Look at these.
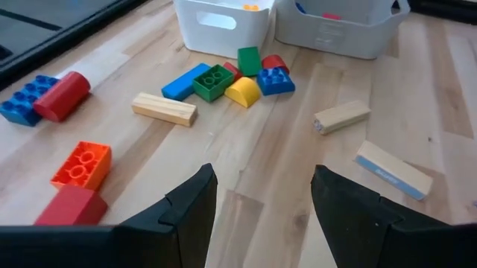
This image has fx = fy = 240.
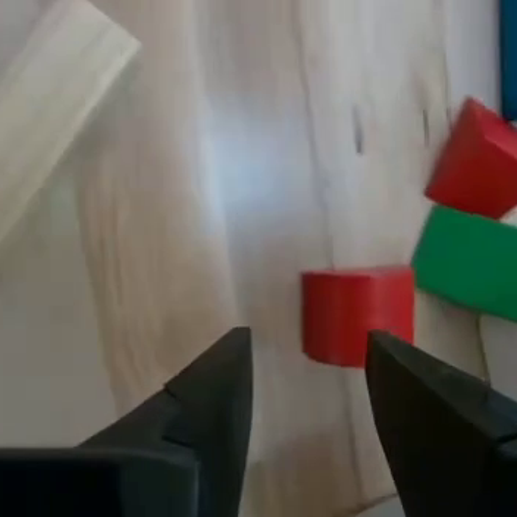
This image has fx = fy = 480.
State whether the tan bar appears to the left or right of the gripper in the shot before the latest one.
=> left
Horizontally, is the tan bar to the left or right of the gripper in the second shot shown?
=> left
